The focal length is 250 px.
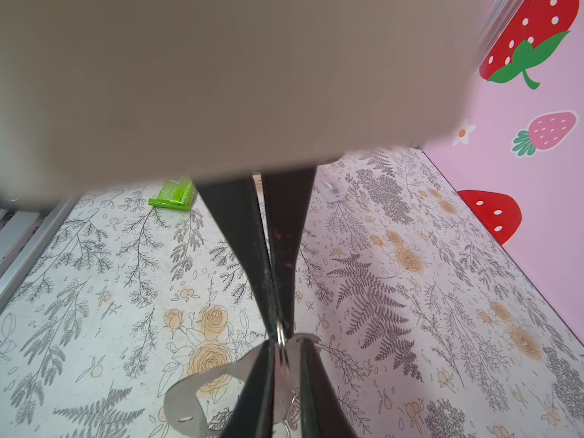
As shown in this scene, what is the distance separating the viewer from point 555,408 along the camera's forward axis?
0.29 meters

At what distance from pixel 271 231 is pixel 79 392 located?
0.23m

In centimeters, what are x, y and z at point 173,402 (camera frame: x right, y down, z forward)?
(-9.7, 14.1, 20.1)

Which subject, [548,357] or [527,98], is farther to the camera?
[527,98]

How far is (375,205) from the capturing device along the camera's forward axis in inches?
18.44

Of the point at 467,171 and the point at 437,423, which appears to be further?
the point at 467,171

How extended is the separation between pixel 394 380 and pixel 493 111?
0.60m

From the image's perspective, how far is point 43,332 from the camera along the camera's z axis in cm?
21.1

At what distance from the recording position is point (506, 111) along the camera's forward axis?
537mm

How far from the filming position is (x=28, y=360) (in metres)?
0.20

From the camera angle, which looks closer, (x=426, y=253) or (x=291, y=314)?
(x=291, y=314)

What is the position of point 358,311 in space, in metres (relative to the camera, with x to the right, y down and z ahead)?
(0.082, 0.107, 0.308)

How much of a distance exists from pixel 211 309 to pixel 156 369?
0.07 meters

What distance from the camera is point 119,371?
0.21m

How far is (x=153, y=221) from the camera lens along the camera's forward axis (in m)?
0.31

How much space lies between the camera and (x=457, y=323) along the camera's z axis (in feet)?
1.11

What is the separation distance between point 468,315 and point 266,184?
394 mm

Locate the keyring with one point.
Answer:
[187, 395]
